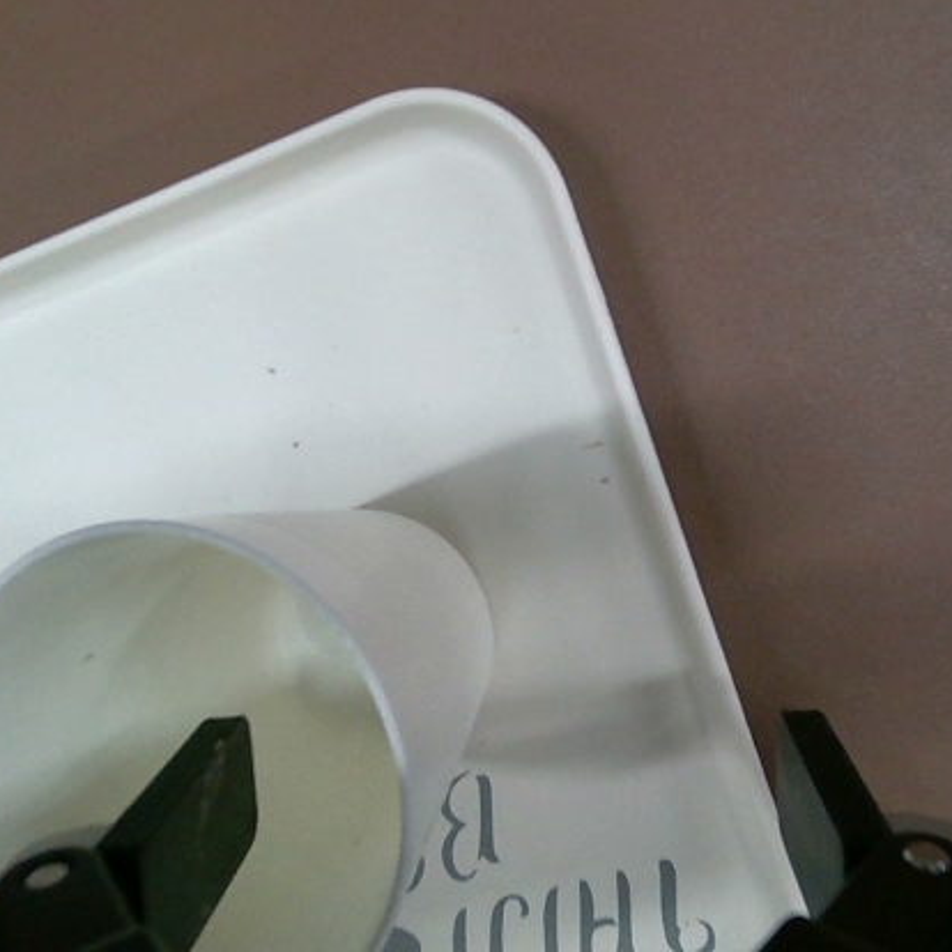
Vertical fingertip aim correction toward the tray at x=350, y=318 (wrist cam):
up
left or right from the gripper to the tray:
left
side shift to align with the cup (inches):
1.6 to the left
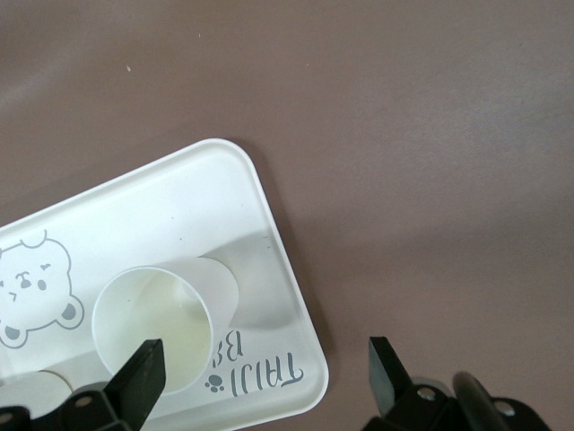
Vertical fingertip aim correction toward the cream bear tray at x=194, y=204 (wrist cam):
up
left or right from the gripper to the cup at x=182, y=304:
left
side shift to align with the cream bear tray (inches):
2.5 to the left
